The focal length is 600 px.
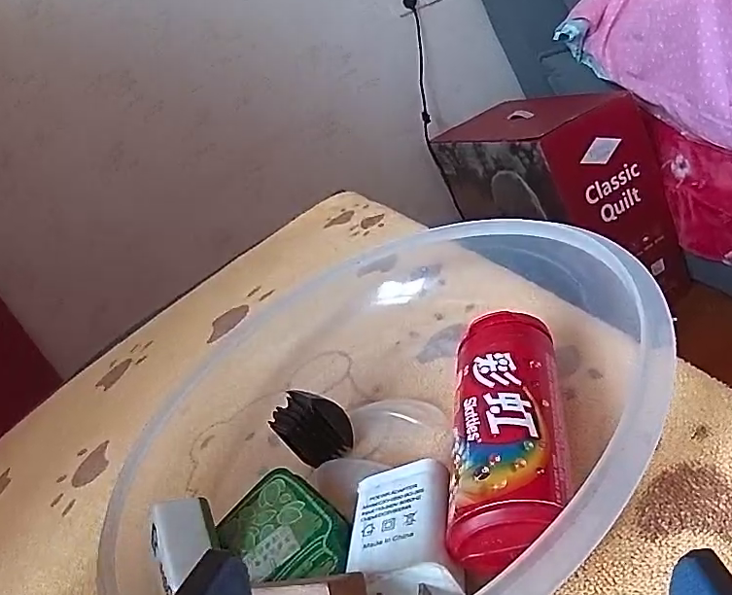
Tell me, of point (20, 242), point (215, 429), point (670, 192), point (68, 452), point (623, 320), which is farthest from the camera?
point (20, 242)

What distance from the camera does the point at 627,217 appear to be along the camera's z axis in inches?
47.49

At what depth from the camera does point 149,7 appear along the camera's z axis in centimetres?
138.7

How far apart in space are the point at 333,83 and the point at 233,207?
421 millimetres

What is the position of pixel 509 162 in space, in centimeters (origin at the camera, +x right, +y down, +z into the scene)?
(30.1, -29.7, 125.3)

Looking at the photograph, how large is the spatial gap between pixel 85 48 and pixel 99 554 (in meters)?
1.55

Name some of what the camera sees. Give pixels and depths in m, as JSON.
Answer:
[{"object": "white plug adapter", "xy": [396, 524], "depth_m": 0.155}, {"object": "green patterned tile", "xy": [279, 535], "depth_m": 0.181}]

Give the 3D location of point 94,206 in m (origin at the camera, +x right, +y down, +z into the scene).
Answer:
(-0.734, -0.263, 1.494)

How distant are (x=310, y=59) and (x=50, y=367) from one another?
3.563ft

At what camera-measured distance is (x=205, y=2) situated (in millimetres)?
1417

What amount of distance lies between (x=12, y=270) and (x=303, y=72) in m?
0.95

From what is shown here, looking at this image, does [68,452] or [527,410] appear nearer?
[527,410]

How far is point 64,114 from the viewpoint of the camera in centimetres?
141.1

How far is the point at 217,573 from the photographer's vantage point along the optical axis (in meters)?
0.10

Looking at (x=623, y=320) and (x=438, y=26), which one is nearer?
(x=623, y=320)

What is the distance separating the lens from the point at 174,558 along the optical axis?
171mm

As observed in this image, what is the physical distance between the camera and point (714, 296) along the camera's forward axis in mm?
1241

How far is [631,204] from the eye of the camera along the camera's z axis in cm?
120.3
